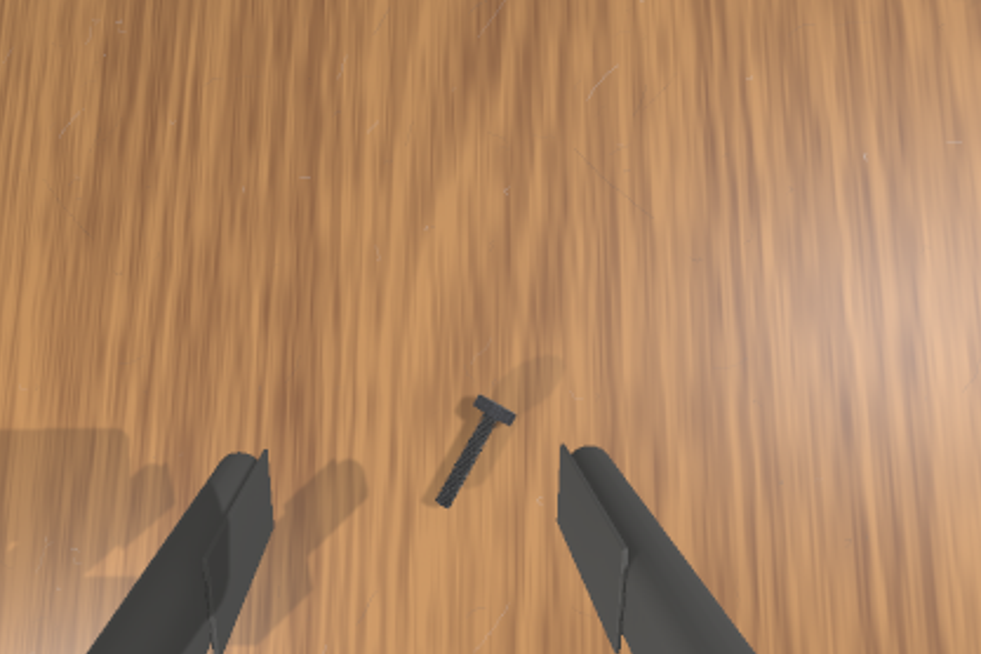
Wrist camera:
Input: Distance from the end of the fingers to the bolt, please. Answer in inches.
Output: The bolt sits 4.7 in from the gripper's fingertips.
Input: fingertips—the spot at <706, 38> distance? Answer in inches.
Output: The spot at <706, 38> sits 10.1 in from the gripper's fingertips.
Input: Which horizontal and vertical shift centers the end effector on the spot at <963, 250>? Answer in inches.
Output: For a straight-on approach to the spot at <963, 250>, shift the end effector 9.1 in right and 1.7 in up.
Input: To get the tool pointing straight at the spot at <530, 626>, which way do I go and by how much? Answer in inches.
Output: In the plane at right angles to the fingers, the tool must move to align with the spot at <530, 626> by 2.0 in right and 4.6 in down.
Input: Please estimate how far the spot at <530, 626> lies ahead of the gripper tips along its pointing axis. Answer in inches.
Output: Counting only the direction the gripper points, the spot at <530, 626> is ahead of the jaw tips by 3.4 in.
